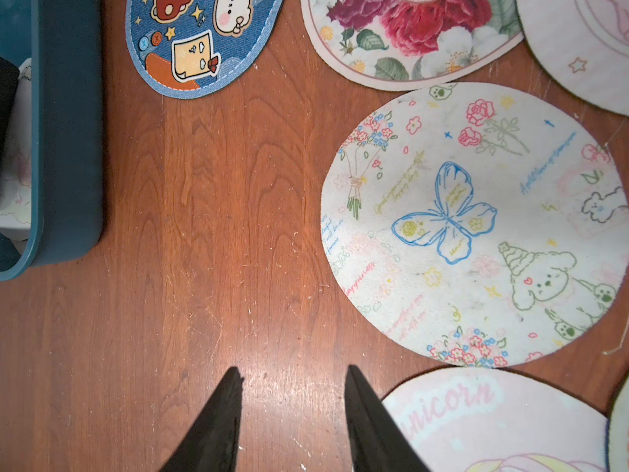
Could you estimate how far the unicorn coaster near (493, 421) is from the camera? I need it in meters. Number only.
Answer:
0.180
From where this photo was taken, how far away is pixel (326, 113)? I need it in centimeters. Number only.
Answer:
20.7
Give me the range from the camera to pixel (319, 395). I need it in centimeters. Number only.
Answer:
20.9
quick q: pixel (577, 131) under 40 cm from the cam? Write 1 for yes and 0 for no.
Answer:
1
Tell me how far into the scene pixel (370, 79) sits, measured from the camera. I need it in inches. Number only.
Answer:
7.7
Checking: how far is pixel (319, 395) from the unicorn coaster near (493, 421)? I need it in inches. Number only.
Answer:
4.5
